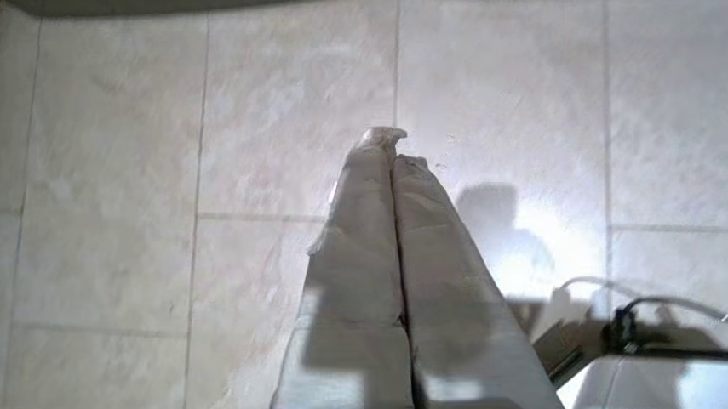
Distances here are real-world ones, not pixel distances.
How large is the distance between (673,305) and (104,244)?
0.988 metres

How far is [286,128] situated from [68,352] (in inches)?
23.24

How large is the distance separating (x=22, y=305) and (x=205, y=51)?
60.8cm

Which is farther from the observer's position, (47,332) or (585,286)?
(47,332)

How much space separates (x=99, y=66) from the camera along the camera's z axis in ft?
3.497

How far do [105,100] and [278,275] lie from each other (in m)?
0.493

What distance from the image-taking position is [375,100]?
0.978 metres

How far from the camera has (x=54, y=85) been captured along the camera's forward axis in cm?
107.5

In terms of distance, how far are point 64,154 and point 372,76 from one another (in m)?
0.624

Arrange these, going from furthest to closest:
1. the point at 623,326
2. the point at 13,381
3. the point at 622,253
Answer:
the point at 13,381 → the point at 622,253 → the point at 623,326

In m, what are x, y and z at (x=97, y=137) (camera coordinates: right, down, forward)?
(-0.525, -0.132, 1.049)

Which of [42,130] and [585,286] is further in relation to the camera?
[42,130]

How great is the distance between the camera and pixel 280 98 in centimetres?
100.5

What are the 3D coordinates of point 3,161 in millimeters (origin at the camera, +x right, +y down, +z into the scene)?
(-732, -88, 1071)

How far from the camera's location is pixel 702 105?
0.906m

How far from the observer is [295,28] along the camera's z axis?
101.5cm

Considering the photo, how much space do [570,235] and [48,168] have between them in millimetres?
978

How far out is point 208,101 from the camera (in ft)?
3.363

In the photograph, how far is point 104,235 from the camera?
1.025 m

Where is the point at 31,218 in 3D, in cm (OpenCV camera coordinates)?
(-65.9, 2.7, 105.0)

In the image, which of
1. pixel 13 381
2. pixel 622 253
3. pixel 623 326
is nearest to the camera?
pixel 623 326

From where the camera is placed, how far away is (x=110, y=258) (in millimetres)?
1019
